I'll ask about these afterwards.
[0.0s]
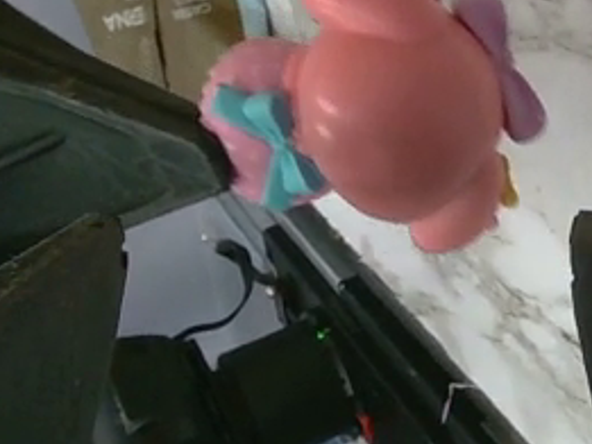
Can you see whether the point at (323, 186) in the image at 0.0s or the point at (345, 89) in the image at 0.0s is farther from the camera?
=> the point at (323, 186) in the image at 0.0s
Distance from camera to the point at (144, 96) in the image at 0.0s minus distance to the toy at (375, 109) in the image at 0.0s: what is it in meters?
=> 0.04 metres
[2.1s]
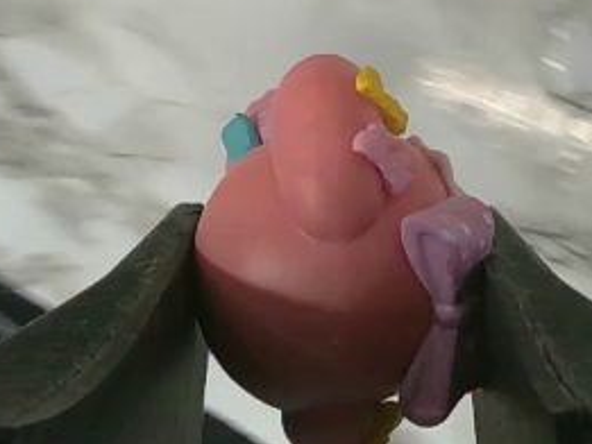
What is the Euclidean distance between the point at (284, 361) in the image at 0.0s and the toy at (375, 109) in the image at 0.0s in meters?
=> 0.32 metres
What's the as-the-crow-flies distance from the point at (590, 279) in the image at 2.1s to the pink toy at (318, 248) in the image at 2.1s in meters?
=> 0.13 metres
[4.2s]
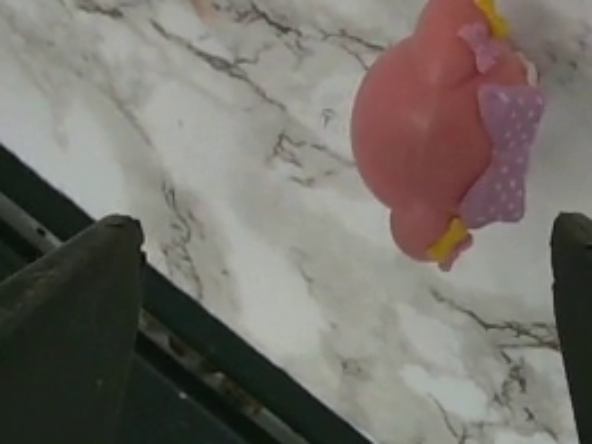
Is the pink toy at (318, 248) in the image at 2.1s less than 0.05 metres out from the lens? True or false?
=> false
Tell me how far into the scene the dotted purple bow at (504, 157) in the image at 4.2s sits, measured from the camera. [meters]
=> 0.17 metres
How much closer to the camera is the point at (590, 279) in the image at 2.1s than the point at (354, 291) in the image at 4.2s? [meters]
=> 0.04 metres
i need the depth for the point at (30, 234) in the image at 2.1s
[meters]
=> 0.36 metres
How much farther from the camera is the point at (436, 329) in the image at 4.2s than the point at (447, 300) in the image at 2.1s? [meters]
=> 0.15 metres
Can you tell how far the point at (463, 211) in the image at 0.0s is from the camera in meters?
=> 0.16 metres
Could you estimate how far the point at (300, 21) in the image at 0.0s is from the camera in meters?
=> 0.39 metres
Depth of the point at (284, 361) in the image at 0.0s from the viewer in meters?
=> 0.46 metres
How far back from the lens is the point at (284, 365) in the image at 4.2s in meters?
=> 0.29 metres
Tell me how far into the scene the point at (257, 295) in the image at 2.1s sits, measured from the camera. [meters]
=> 0.12 metres
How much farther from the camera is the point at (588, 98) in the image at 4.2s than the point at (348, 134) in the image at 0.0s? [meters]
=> 0.06 metres
